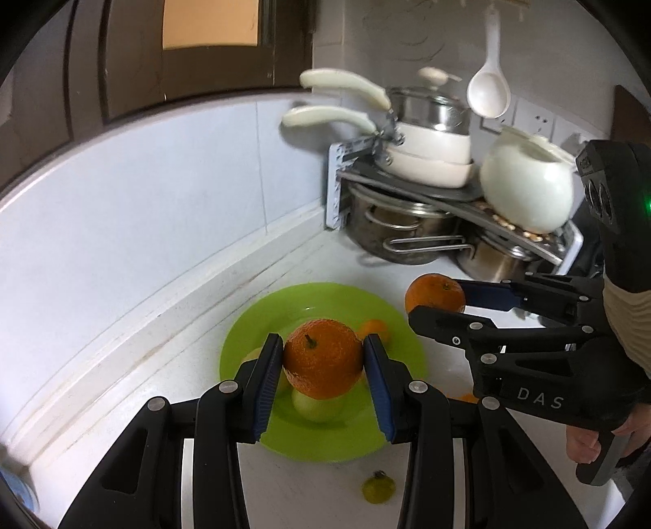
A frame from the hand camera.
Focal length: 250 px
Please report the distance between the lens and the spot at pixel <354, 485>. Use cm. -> 16.6 centimetres
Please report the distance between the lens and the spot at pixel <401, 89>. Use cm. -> 27.6 centimetres
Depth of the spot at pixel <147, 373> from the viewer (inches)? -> 9.3 inches
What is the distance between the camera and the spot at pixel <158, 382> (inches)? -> 9.0 inches
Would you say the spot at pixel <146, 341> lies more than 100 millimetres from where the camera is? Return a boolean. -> true
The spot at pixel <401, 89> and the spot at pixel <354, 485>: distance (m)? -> 0.482 metres
